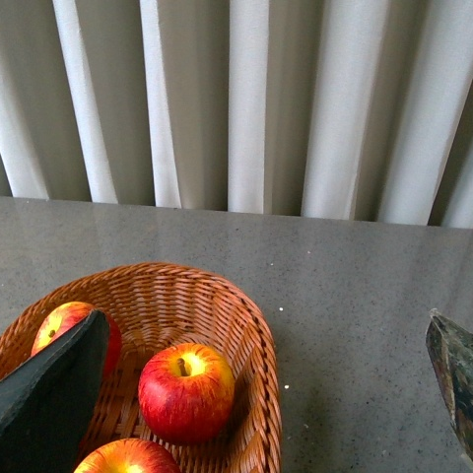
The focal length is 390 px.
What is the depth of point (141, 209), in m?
0.71
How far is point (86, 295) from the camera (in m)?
0.41
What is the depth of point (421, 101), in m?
0.57
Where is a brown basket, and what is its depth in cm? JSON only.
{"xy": [164, 304], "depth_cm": 43.2}
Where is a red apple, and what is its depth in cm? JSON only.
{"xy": [185, 381], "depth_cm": 28.0}
